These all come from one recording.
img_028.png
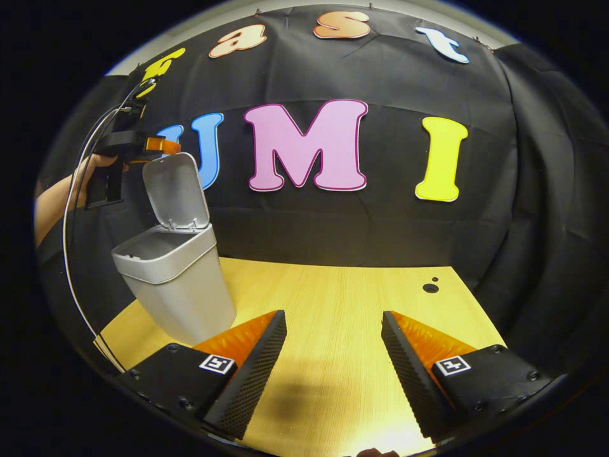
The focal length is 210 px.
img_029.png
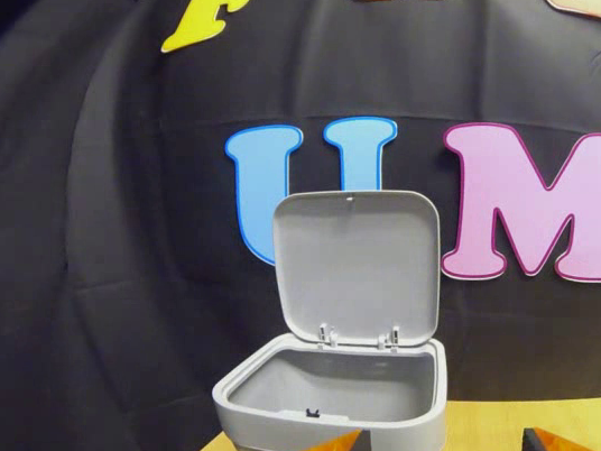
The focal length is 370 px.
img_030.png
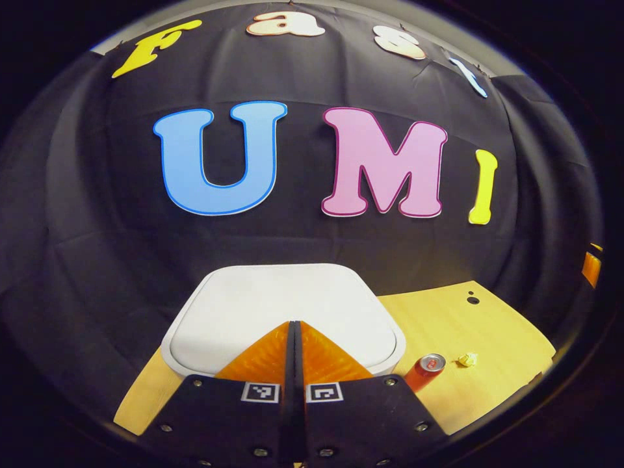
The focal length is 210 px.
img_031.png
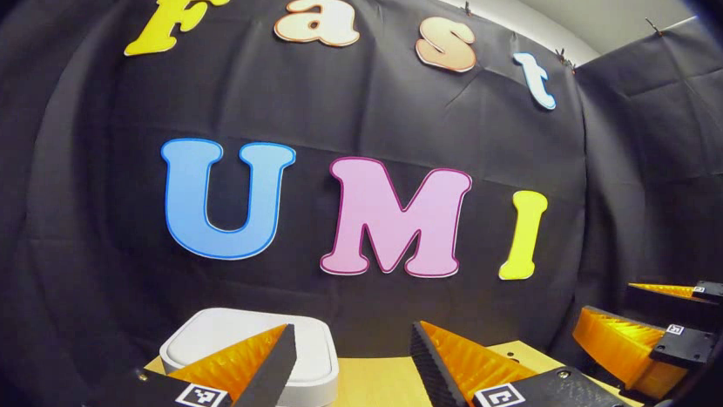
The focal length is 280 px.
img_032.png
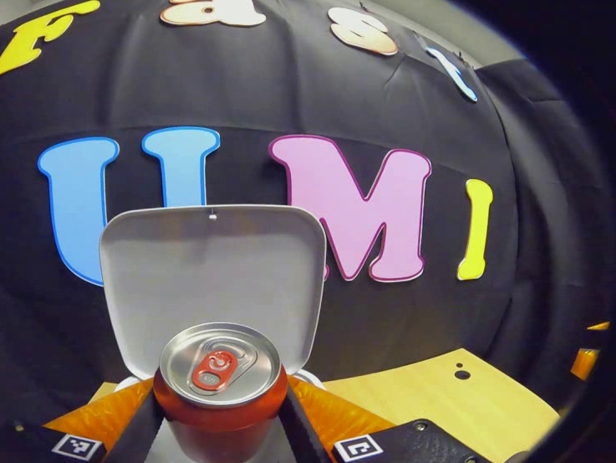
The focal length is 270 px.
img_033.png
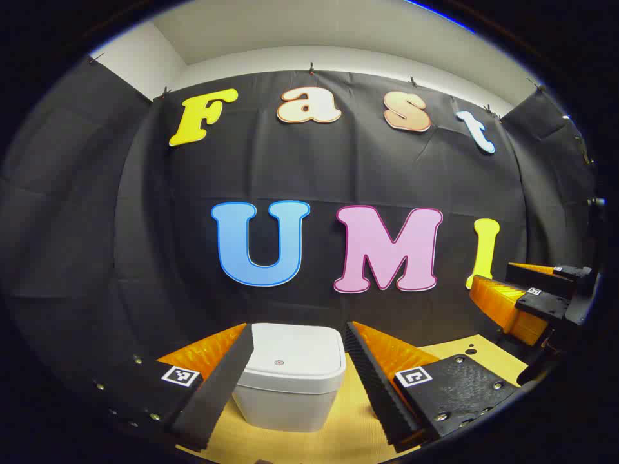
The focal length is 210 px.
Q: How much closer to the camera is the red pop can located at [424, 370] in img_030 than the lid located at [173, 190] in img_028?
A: 6.3 in
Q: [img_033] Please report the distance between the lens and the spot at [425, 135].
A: 24.3 in
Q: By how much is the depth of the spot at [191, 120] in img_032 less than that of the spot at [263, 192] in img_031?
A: 8.4 in
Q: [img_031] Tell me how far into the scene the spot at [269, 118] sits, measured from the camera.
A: 23.1 in
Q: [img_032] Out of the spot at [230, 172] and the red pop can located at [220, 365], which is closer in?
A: The red pop can located at [220, 365]
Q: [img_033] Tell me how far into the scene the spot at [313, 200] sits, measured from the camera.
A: 24.5 in
